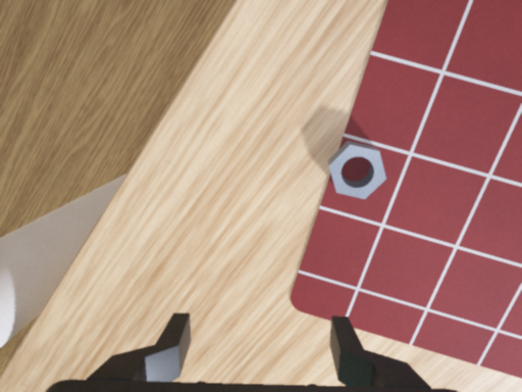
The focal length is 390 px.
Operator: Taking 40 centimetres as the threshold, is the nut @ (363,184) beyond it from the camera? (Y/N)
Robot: N
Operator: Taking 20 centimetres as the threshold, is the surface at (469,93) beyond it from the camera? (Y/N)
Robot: Y
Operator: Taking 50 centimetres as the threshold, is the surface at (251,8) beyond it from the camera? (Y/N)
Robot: N
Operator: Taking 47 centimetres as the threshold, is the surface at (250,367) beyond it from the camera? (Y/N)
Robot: N
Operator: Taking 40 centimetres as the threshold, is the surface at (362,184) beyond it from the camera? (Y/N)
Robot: N
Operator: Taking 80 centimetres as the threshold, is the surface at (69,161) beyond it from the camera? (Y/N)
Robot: Y
